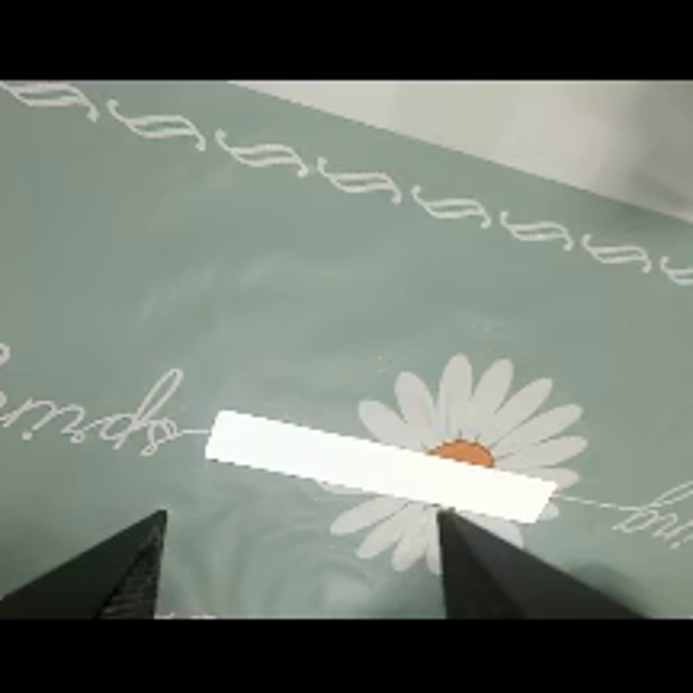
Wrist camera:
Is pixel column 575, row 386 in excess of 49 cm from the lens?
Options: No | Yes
No

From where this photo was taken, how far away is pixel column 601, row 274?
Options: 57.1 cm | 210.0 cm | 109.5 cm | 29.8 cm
29.8 cm

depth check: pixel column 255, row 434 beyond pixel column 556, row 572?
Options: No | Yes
Yes

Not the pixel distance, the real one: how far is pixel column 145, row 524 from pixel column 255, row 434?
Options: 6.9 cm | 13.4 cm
13.4 cm

